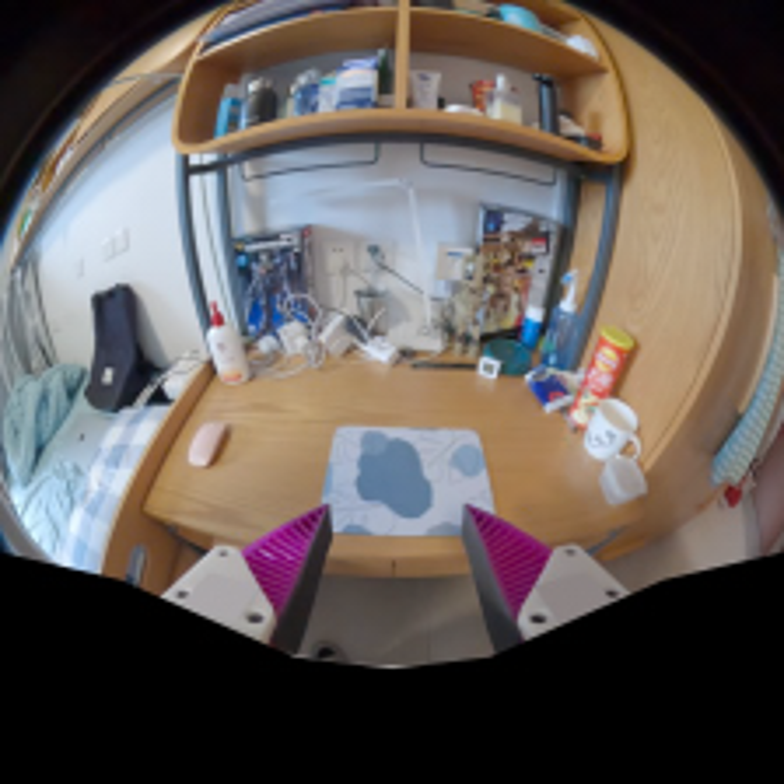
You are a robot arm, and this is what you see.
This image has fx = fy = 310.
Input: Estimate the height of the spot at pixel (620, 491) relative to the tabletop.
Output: 0.044m
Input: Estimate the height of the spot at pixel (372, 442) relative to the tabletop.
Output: 0.000m
